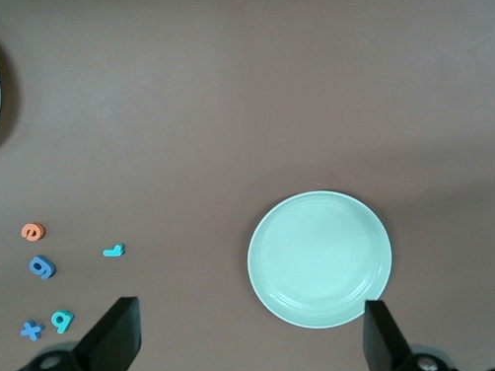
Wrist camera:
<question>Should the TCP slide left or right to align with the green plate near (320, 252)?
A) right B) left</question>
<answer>A</answer>
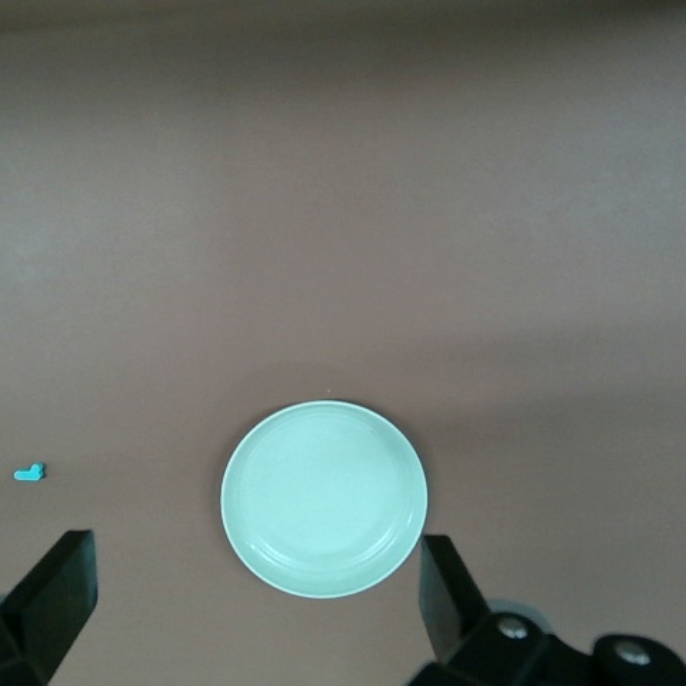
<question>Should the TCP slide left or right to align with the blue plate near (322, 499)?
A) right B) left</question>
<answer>A</answer>
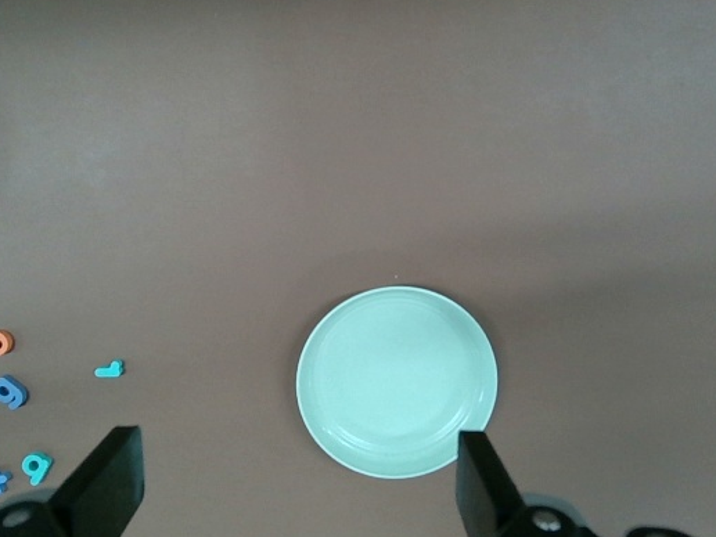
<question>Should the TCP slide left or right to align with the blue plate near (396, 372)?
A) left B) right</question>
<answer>B</answer>
